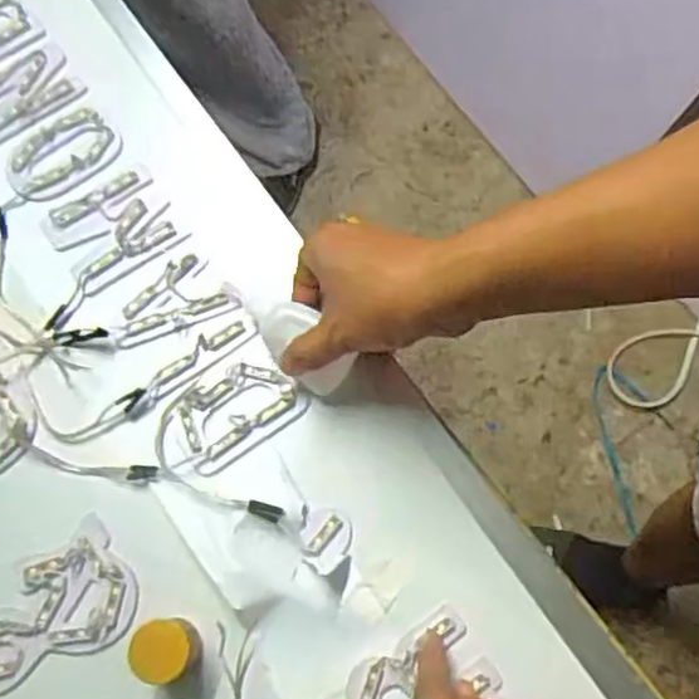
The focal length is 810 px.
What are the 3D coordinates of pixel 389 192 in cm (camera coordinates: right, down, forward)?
(6.8, -26.7, 138.6)

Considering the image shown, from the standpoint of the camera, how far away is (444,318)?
1.392 ft

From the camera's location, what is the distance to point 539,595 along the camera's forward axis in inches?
19.48

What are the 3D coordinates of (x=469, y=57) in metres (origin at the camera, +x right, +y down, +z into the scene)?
(0.301, -0.734, 2.039)

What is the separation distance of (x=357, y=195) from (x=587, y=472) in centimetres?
58.8

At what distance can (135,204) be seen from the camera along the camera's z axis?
566 millimetres

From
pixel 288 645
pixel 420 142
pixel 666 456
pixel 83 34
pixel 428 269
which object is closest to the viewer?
pixel 428 269

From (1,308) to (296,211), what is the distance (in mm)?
837

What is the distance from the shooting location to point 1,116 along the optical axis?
59.0 cm

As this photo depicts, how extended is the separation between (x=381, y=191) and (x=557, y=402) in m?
0.460

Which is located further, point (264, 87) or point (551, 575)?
point (264, 87)

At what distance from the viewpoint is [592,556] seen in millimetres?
1161

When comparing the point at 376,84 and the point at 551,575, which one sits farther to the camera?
the point at 376,84

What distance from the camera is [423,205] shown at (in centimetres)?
138.2

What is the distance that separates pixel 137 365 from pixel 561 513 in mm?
880

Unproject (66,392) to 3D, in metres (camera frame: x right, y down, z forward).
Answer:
(-0.183, 0.028, 0.528)

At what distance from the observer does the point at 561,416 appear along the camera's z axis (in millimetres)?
1289

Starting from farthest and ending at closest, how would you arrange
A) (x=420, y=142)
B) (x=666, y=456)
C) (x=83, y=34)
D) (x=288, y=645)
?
(x=420, y=142), (x=666, y=456), (x=83, y=34), (x=288, y=645)

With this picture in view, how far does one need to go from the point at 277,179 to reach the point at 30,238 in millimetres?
821

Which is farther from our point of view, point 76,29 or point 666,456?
point 666,456

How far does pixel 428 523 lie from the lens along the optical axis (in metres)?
0.503

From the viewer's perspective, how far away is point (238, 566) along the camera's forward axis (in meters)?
0.486

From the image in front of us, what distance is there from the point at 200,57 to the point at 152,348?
82.7 cm
